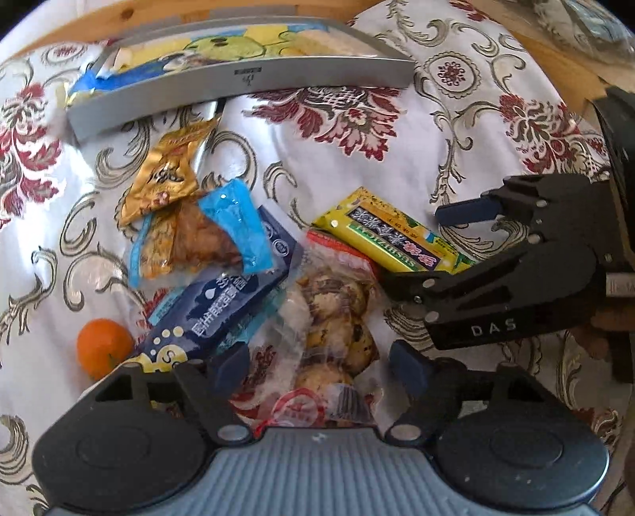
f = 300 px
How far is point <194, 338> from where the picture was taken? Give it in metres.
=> 0.142 m
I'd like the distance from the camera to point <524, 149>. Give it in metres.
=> 0.227 m
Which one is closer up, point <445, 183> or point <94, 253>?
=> point <94, 253>
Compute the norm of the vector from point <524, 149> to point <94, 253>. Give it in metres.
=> 0.388 m
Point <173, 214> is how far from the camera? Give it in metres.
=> 0.164 m
